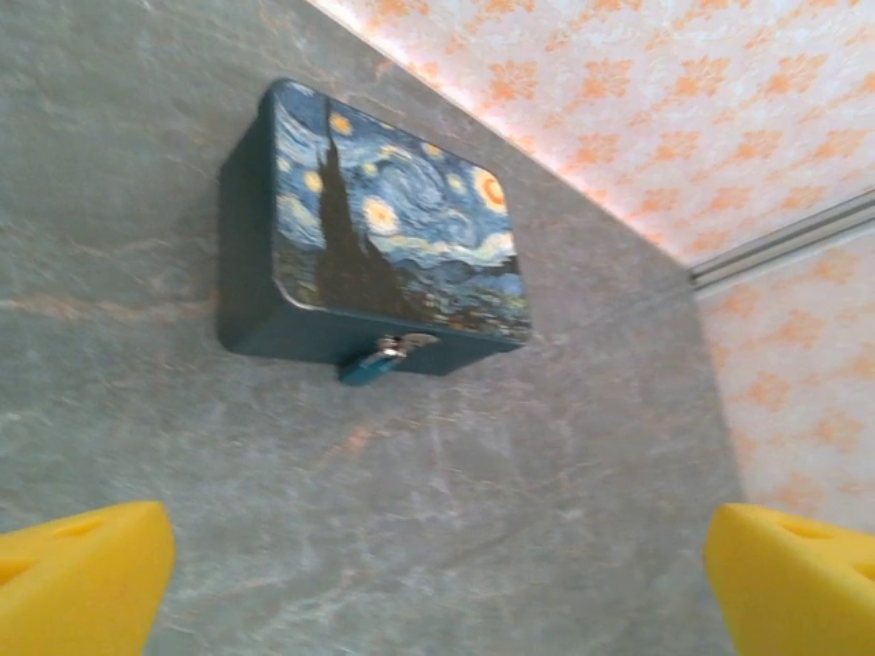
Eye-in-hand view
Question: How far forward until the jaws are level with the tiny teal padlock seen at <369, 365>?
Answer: 7.8 inches

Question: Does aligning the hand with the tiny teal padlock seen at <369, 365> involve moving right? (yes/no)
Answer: no

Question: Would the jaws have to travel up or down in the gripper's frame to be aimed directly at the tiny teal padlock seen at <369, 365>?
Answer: down

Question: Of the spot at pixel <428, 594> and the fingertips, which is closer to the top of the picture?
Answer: the fingertips

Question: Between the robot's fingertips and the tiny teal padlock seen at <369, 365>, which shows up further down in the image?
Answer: the robot's fingertips

